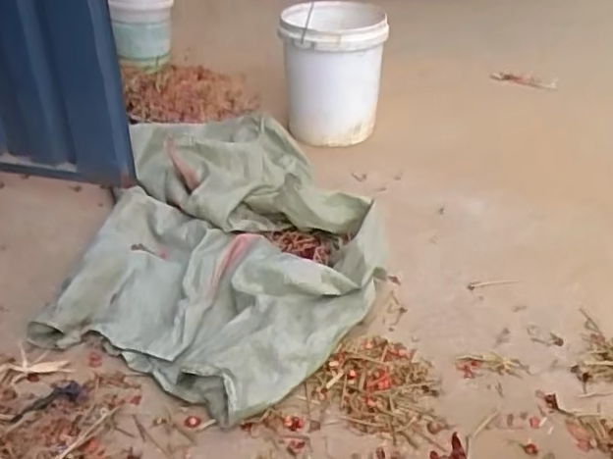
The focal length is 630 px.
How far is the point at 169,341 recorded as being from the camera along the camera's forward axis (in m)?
1.12

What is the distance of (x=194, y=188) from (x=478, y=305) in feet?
2.11

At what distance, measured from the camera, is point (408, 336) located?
1.19m

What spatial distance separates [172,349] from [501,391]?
57.5cm

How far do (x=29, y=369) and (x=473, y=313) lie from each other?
819 millimetres

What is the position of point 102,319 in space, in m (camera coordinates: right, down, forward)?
(-0.376, 0.166, 1.163)

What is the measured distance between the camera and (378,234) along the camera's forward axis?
4.369ft

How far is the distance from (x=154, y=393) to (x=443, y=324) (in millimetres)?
549

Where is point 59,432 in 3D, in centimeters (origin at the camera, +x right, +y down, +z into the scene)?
(-37.8, 31.0, 96.5)

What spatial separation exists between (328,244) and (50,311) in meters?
0.56

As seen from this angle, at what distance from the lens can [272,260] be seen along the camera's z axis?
1249mm

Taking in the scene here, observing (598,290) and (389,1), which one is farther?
(389,1)

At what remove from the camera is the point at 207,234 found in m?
1.31

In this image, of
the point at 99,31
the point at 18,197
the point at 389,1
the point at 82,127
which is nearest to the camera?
the point at 99,31

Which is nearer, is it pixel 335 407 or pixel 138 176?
pixel 335 407

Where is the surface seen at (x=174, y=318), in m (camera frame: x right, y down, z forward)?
(-0.243, 0.163, 1.159)

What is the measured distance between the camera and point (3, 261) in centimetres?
131.2

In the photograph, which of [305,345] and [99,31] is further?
[99,31]

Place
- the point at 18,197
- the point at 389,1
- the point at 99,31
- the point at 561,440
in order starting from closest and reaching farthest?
the point at 561,440
the point at 99,31
the point at 18,197
the point at 389,1

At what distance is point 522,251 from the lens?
4.548ft

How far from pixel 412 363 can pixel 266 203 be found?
0.46 meters

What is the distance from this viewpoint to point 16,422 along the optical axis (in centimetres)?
99.6

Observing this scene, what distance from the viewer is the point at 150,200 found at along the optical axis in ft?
4.50
